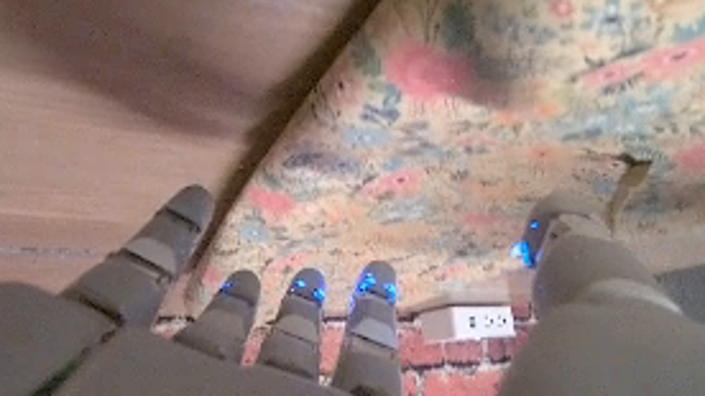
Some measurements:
the spot at column 29, row 215 observed depth (inches):
11.1
the spot at column 210, row 108 depth value (inches):
8.1
further back: the spot at column 412, row 26 or the spot at column 100, row 85:
spot at column 100, row 85
the spot at column 16, row 266 depth (from camera) (inches):
14.7
